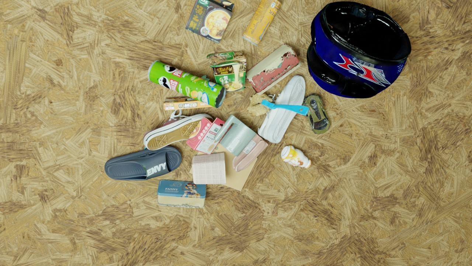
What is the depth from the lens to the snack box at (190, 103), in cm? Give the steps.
Edge pixels: (164, 109), (212, 106)
Real span across the view ≈ 15.3 cm
Span in the image = √((212 − 164)² + (109 − 106)²) = 48 px
Focal length ≈ 340 px
Depth = focal length × real span / span in the image = 340 × 15.3 / 48 = 108.4 cm
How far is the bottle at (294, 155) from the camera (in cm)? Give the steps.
Edge pixels: (282, 149), (310, 165)
Real span across the view ≈ 11.5 cm
Span in the image = √((310 − 282)² + (165 − 149)²) = 32 px
Depth = focal length × real span / span in the image = 340 × 11.5 / 32 = 122.2 cm
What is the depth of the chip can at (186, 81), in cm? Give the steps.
Edge pixels: (149, 68), (223, 98)
Real span across the view ≈ 24.6 cm
Span in the image = √((223 − 149)² + (98 − 68)²) = 80 px
Depth = focal length × real span / span in the image = 340 × 24.6 / 80 = 104.5 cm
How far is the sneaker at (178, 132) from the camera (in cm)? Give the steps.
Edge pixels: (144, 145), (212, 118)
Real span across the view ≈ 24.1 cm
Span in the image = √((212 − 144)² + (145 − 118)²) = 73 px
Depth = focal length × real span / span in the image = 340 × 24.1 / 73 = 112.2 cm
